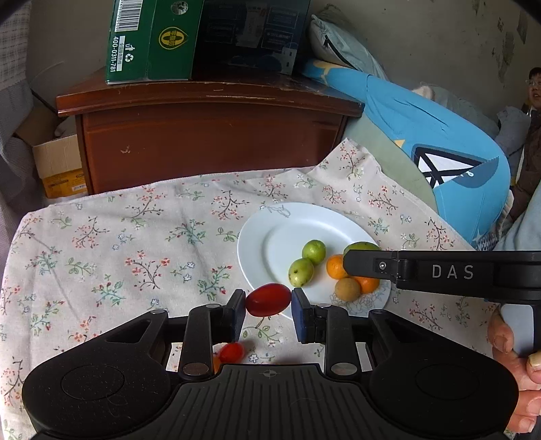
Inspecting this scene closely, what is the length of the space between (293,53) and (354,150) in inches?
11.24

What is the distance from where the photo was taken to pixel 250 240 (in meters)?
0.312

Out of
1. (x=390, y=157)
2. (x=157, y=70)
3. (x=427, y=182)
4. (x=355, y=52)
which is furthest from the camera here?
(x=355, y=52)

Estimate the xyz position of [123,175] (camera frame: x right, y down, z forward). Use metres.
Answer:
(-0.221, -0.070, 0.334)

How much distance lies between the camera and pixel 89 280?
22.7 centimetres

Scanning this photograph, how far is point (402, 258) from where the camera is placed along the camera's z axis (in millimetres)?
109

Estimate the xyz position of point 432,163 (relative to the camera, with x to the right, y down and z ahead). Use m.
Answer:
(0.241, -0.088, 0.316)

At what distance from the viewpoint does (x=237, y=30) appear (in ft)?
1.485

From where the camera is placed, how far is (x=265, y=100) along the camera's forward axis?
0.342 m

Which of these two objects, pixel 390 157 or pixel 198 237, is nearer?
pixel 198 237

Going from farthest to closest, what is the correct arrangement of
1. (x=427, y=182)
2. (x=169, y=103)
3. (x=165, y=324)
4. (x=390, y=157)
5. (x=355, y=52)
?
(x=355, y=52), (x=390, y=157), (x=427, y=182), (x=169, y=103), (x=165, y=324)

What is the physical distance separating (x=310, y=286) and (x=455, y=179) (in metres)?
0.254

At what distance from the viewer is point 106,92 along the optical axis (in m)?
0.236

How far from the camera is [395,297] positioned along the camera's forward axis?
11.57 inches

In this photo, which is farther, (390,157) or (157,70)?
(390,157)

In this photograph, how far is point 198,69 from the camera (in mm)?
394

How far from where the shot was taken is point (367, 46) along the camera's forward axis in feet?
2.370

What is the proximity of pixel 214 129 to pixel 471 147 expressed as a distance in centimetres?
37.2

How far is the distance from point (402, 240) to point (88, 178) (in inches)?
20.18

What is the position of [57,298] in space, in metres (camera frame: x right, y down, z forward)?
(-0.235, 0.082, 0.196)

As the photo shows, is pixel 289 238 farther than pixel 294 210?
No

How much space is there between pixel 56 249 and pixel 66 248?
1.6 cm

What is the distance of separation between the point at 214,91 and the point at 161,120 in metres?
0.083
